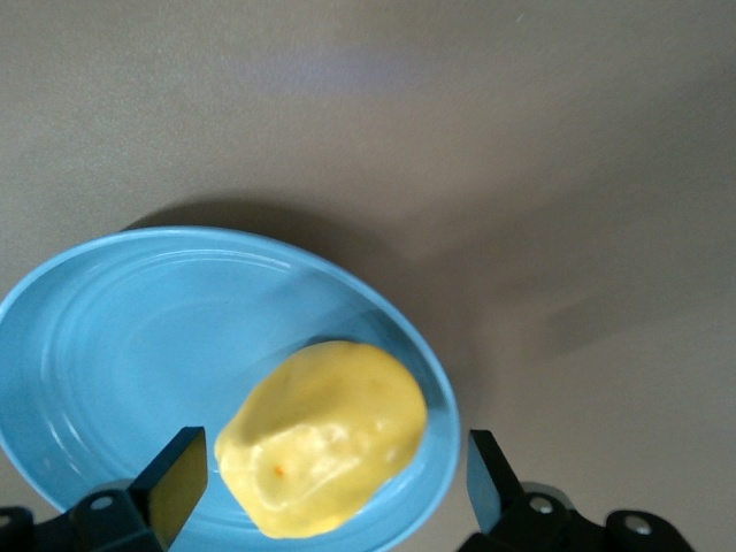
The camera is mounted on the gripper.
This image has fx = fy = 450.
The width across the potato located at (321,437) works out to eight centimetres.
